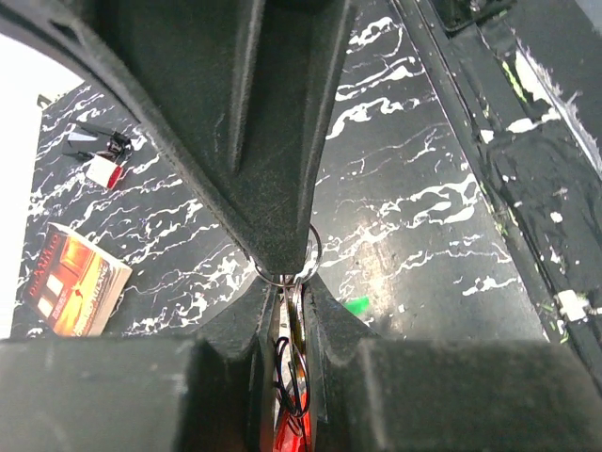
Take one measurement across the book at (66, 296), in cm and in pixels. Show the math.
Actual size: about 13.0 cm
Edges: (51, 327), (92, 244)
Size in the image = sqrt((92 - 51)^2 + (327 - 244)^2) = 93 px
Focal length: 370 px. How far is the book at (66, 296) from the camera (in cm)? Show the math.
Depth = focal length * actual size / size in the image = 370 * 13.0 / 93 = 51.7 cm
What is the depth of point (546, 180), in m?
0.306
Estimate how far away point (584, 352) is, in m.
0.263
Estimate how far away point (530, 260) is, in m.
0.295
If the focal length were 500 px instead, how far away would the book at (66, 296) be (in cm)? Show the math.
Depth = focal length * actual size / size in the image = 500 * 13.0 / 93 = 69.9 cm
